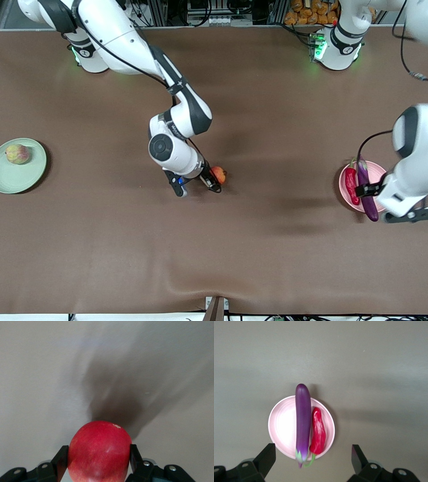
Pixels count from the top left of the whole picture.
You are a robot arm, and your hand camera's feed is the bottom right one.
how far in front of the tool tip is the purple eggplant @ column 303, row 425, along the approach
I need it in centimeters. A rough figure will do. The purple eggplant @ column 303, row 425 is 17 centimeters ahead.
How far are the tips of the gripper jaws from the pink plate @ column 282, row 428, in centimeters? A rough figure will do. About 26 centimeters.
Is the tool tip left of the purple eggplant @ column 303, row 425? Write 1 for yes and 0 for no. 0
